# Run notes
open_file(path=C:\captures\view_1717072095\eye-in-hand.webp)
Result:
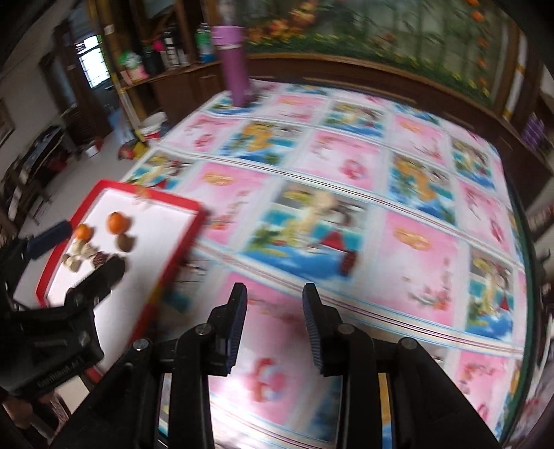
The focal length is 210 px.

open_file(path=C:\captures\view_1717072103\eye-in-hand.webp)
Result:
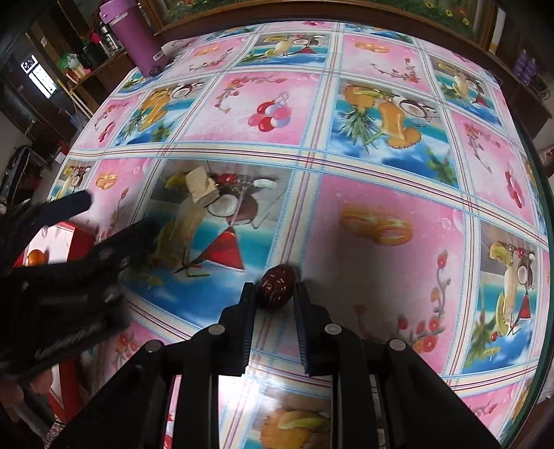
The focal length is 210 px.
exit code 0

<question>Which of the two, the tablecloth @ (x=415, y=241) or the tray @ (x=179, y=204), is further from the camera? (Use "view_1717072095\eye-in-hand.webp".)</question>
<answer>the tray</answer>
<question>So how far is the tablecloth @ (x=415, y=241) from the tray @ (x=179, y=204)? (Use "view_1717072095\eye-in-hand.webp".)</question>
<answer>12.2 in</answer>
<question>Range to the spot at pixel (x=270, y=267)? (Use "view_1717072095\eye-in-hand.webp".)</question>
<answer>8.9 in</answer>
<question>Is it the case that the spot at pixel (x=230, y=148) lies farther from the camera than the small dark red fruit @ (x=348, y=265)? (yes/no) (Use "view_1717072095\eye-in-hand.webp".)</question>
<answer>yes</answer>
